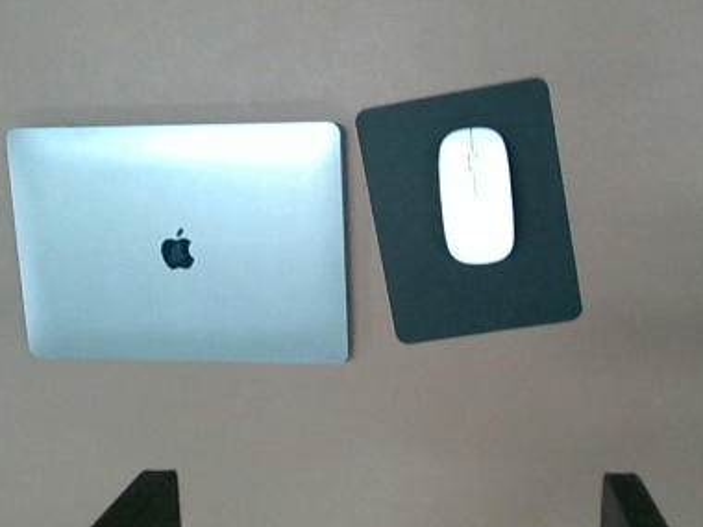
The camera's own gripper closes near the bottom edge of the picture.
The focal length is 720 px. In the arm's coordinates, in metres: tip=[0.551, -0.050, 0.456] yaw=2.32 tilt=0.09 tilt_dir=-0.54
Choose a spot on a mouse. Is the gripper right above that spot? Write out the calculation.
Mouse: pixel (472, 156)
Where the gripper would land: (471, 253)
Offset right in the image ≈ 0.003 m
Offset up in the image ≈ 0.081 m
Image right, in the arm's axes = (cos(yaw), sin(yaw)) = (cos(2.32), sin(2.32)) = (-0.681, 0.732)
Image up, in the arm's axes = (-sin(yaw), cos(yaw)) = (-0.732, -0.681)
Move = offset right × image right + offset up × image up = 0.003 × (-0.681, 0.732) + 0.081 × (-0.732, -0.681) = (-0.061, -0.053) m
New position = tip + move = (0.551, -0.050) + (-0.061, -0.053) = (0.490, -0.103) m
Distance to move = √((-0.061)² + (-0.053)²) = 0.081 m
Lined up (within 0.02 m)? 0.081 ≥ 0.02, so no
